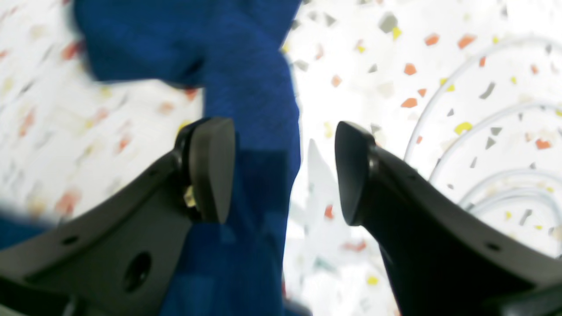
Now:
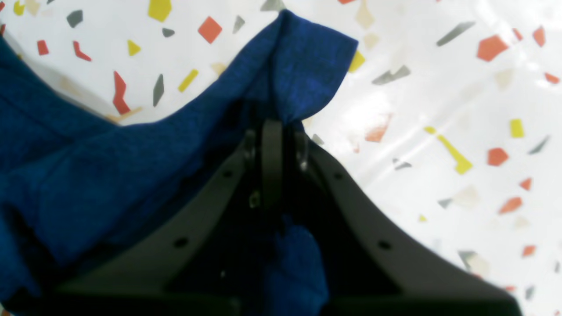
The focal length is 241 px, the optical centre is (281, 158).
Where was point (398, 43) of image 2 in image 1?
[11, 79]
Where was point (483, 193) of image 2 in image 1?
[101, 149]
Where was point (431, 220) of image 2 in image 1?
[80, 176]
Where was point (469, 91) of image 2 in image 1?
[61, 92]
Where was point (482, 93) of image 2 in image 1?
[69, 91]
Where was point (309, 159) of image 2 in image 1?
on the gripper
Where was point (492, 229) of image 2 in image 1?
[119, 169]
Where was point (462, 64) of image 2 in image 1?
[50, 78]
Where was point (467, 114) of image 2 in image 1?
[67, 105]
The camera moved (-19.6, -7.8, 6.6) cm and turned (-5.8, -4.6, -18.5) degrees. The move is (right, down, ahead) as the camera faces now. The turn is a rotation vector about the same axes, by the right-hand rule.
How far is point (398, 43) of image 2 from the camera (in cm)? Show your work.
In image 1: (11, 79)
Lens distortion: too large to triangulate
Depth by eye ≈ 10.3 cm
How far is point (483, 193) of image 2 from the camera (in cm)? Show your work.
In image 1: (101, 149)
Lens distortion: small
With the camera's turn undone = (101, 149) rotated by (5.8, 4.6, 18.5) degrees = (141, 74)
Disparity in x = 141 - 483 = -342 px
Pixels from centre = 141 - 281 = -140 px
Depth = (focal length * move right - pixels from centre * move ahead) / disparity = (241 * (-19.6) - (-140) * 6.6) / (-342) = (-4723.6 - (-924)) / (-342) = -3799.6 / (-342) = 11.1 cm
